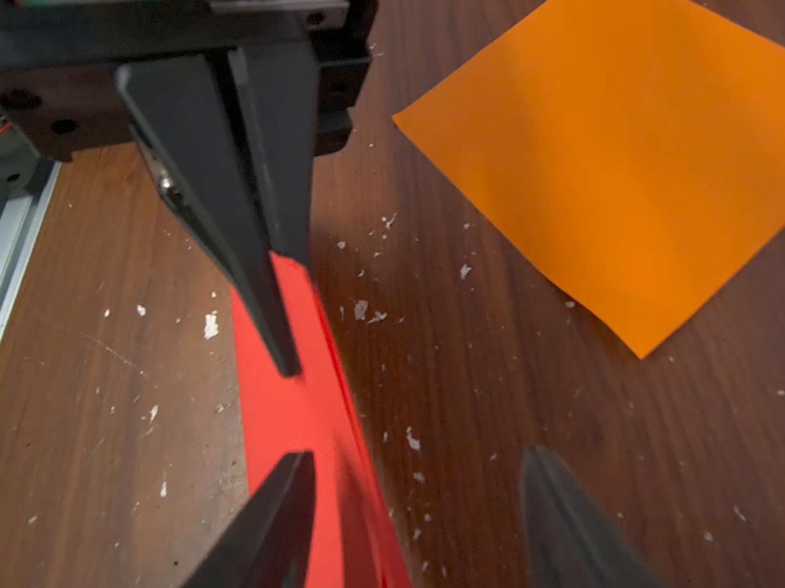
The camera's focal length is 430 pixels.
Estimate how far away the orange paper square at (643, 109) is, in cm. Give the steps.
Physical size ≈ 19.6 cm
Endpoints: (542, 4), (769, 240)
Size in pixels = √((769 − 542)² + (240 − 4)²) = 327 px
Depth = focal length × physical size / size in pixels = 430 × 19.6 / 327 = 25.8 cm
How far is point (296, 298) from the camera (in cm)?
11.3
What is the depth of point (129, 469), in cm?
21.7
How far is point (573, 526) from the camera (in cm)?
7.0
